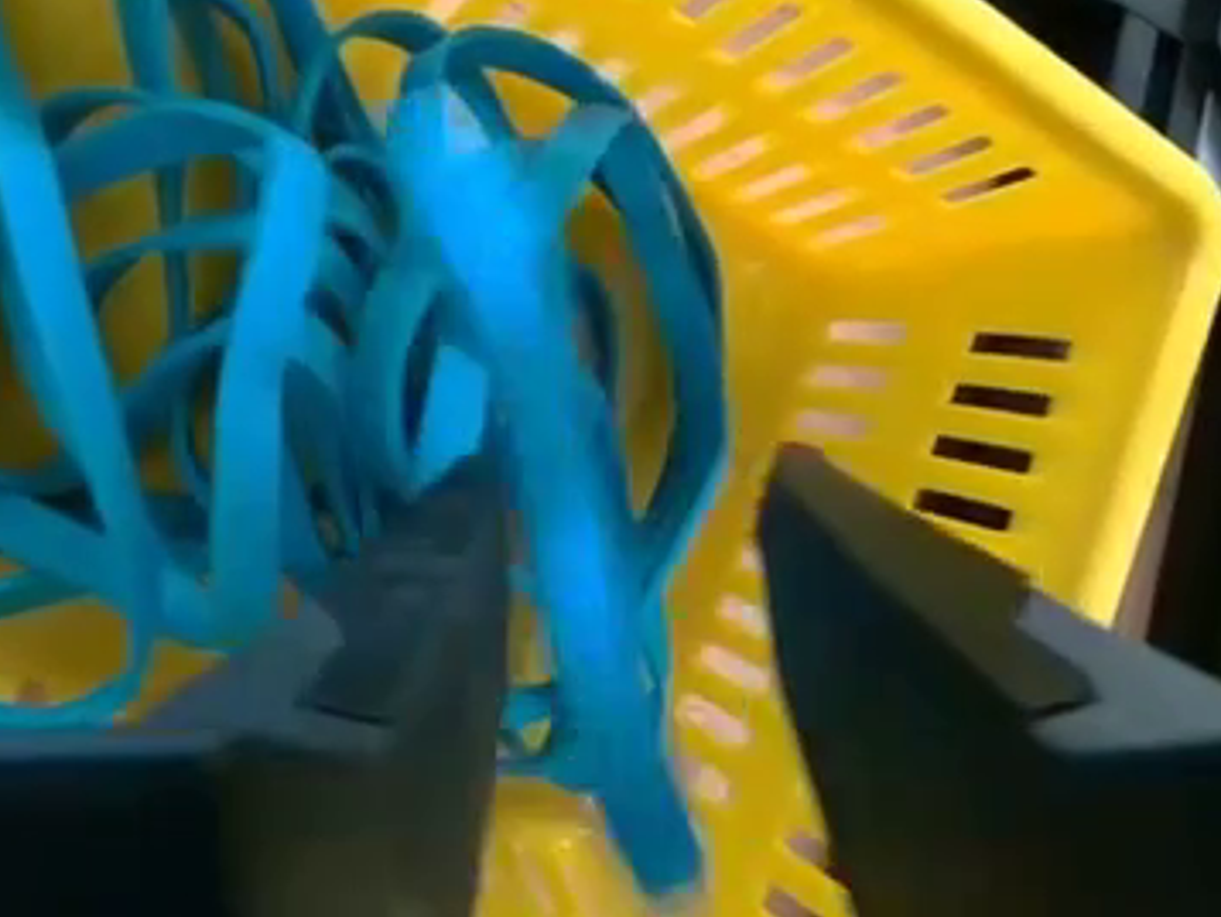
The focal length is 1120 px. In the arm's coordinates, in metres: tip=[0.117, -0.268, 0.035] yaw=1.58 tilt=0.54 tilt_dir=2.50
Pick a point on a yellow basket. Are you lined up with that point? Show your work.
Yellow basket: at (935, 203)
Spot straight below the gripper: (616, 485)
Gap right in the picture ≈ 0.046 m
Gap up in the picture ≈ 0.034 m
Picture right, in the arm's axes = (cos(yaw), sin(yaw)) = (cos(1.58), sin(1.58)) = (-0.009, 1.000)
Picture up, in the arm's axes = (-sin(yaw), cos(yaw)) = (-1.000, -0.009)
Move = gap right × picture right + gap up × picture up = 0.046 × (-0.009, 1.000) + 0.034 × (-1.000, -0.009) = (-0.034, 0.046) m
Target = tip + move = (0.117, -0.268) + (-0.034, 0.046) = (0.083, -0.222) m
Length of the move = √((-0.034)² + 0.046²) = 0.057 m
Lined up (within 0.02 m)? 0.057 ≥ 0.02, so no
